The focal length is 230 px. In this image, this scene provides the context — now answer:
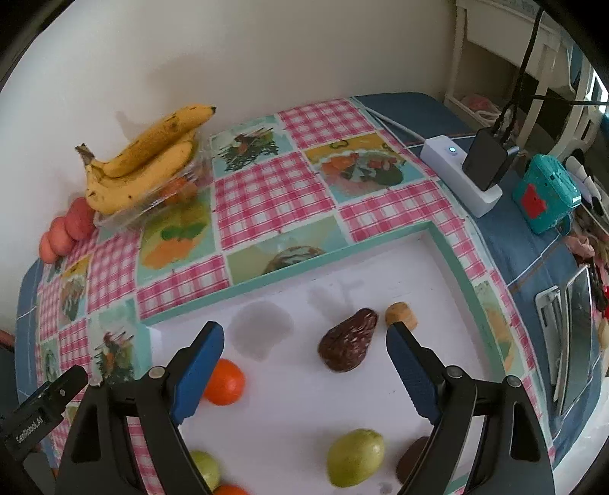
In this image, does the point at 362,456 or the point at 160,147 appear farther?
the point at 160,147

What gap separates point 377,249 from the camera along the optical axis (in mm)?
194

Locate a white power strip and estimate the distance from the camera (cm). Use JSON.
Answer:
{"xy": [452, 167], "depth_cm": 21.5}

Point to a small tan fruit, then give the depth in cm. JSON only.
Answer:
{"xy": [401, 315], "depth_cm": 16.0}

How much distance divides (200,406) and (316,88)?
0.470 m

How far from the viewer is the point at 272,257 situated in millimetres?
216

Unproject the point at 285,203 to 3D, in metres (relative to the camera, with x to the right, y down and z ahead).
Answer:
(-0.019, -0.061, 0.239)

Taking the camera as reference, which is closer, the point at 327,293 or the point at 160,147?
the point at 327,293

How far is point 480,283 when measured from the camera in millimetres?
182

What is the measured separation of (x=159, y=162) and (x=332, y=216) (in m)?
0.215

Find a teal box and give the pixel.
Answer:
[546,194]

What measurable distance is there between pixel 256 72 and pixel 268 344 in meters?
0.377

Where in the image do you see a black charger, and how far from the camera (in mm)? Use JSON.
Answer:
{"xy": [488, 160], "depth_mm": 164}

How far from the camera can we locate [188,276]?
21.9cm

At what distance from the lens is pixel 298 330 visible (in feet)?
0.612

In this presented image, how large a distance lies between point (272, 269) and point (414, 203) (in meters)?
0.159

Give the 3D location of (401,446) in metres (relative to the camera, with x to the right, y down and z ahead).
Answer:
(0.079, 0.149, 0.132)

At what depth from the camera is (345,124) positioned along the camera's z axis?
0.302 m

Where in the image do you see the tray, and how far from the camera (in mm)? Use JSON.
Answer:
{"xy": [289, 281], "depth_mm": 196}

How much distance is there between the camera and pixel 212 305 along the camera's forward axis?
192mm

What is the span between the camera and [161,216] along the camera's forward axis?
269 mm

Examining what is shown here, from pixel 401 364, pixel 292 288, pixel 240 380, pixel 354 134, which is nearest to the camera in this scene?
pixel 401 364

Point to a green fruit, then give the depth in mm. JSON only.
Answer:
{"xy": [356, 457], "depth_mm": 109}
